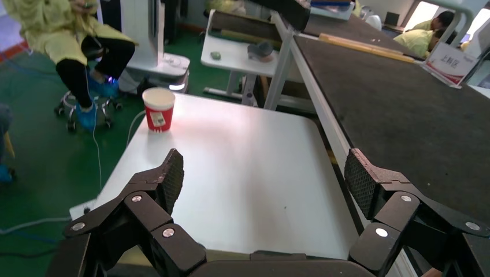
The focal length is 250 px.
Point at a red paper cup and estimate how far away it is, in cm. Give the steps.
Location: (157, 109)
Edges: (158, 88), (158, 131)
Span in pixels = 131 - 88 = 43 px
Actual span: about 12.0 cm
Distance = focal length * actual span / span in pixels = 250 * 12.0 / 43 = 69.8 cm
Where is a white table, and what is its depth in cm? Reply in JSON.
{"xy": [231, 173], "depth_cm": 65.3}
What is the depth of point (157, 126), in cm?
69.0
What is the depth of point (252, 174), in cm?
66.6
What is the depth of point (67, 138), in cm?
171.3
